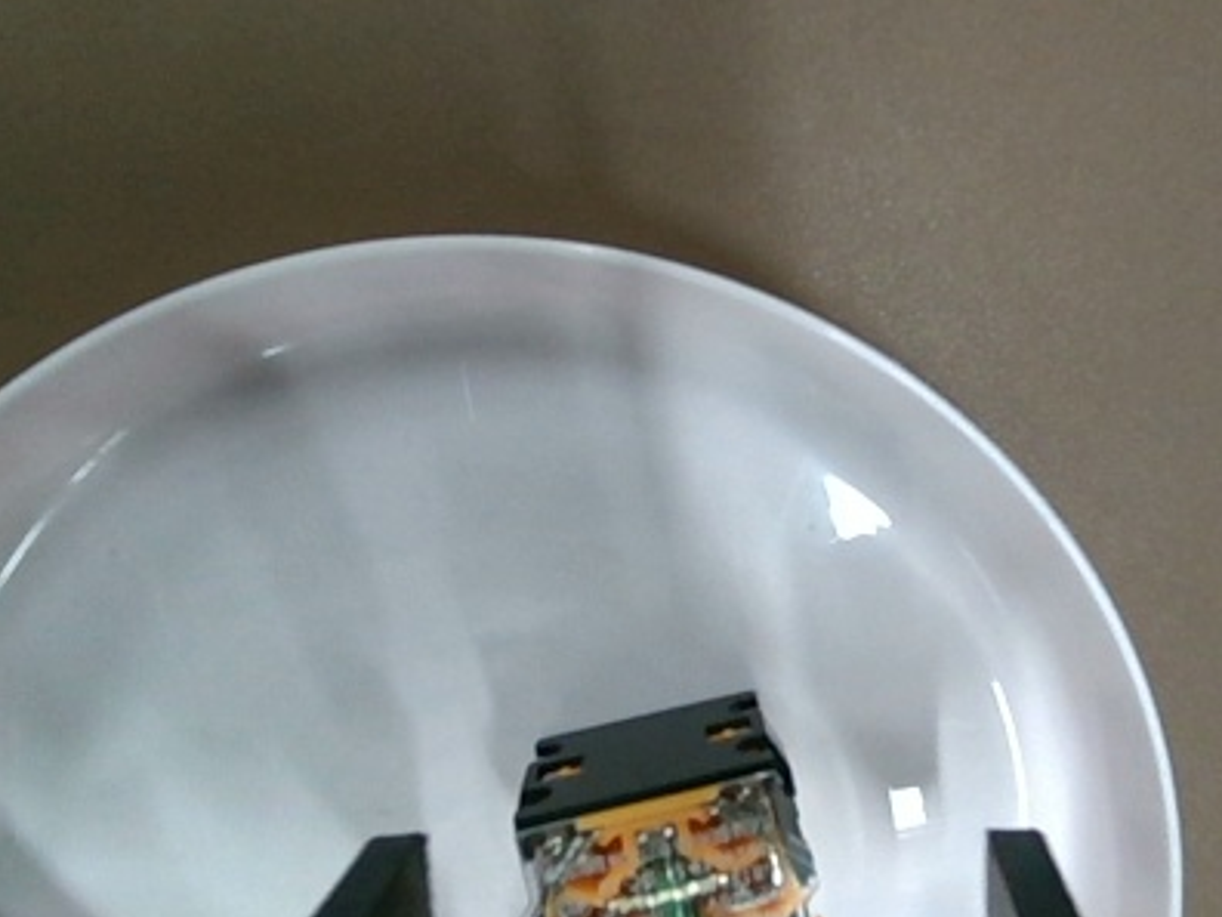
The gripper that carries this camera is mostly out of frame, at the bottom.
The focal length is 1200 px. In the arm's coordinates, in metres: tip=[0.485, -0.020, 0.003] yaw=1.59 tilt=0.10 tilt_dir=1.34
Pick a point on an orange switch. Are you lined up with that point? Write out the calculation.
Orange switch: pixel (671, 903)
Going straight down, the gripper lands at: (705, 875)
Gap right in the picture: about -0.005 m
Gap up in the picture: about 0.006 m (as if seen from straight overhead; perspective puts the point's pixel below the landing spot)
Picture right, in the arm's axes = (cos(yaw), sin(yaw)) = (cos(1.59), sin(1.59)) = (-0.019, 1.000)
Picture up, in the arm's axes = (-sin(yaw), cos(yaw)) = (-1.000, -0.019)
Move = gap right * picture right + gap up * picture up = -0.005 * (-0.019, 1.000) + 0.006 * (-1.000, -0.019) = (-0.006, -0.005) m
Goal = tip + move = (0.485, -0.020) + (-0.006, -0.005) = (0.479, -0.025) m
Distance to move = sqrt((-0.006)^2 + (-0.005)^2) = 0.008 m
Lined up (within 0.02 m)? 0.008 < 0.02, so yes
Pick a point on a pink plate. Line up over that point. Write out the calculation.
Pink plate: pixel (411, 498)
Going straight down, the gripper lands at: (705, 875)
Gap right in the picture: about -0.038 m
Gap up in the picture: about 0.053 m
Picture right, in the arm's axes = (cos(yaw), sin(yaw)) = (cos(1.59), sin(1.59)) = (-0.019, 1.000)
Picture up, in the arm's axes = (-sin(yaw), cos(yaw)) = (-1.000, -0.019)
Move = gap right * picture right + gap up * picture up = -0.038 * (-0.019, 1.000) + 0.053 * (-1.000, -0.019) = (-0.052, -0.039) m
Goal = tip + move = (0.485, -0.020) + (-0.052, -0.039) = (0.433, -0.059) m
Distance to move = sqrt((-0.052)^2 + (-0.039)^2) = 0.065 m
Lined up already (within 0.02 m)? 0.065 >= 0.02, so no
